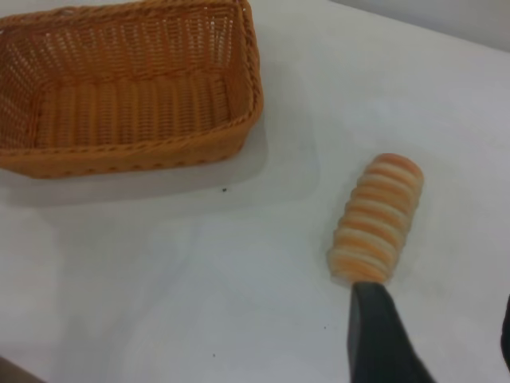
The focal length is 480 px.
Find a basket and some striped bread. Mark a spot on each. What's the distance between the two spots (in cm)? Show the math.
Basket: pixel (142, 85), depth: about 60.4 cm
Striped bread: pixel (374, 227), depth: about 45.9 cm
Gap in the image plane: about 30.2 cm
Depth gap = 60.4 - 45.9 = 14.5 cm
Total distance = sqrt(gap in the image plane^2 + depth gap^2) = sqrt(30.2^2 + 14.5^2) = 33.5 cm
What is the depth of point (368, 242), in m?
0.452
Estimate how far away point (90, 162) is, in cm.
47.2
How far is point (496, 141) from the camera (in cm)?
55.2
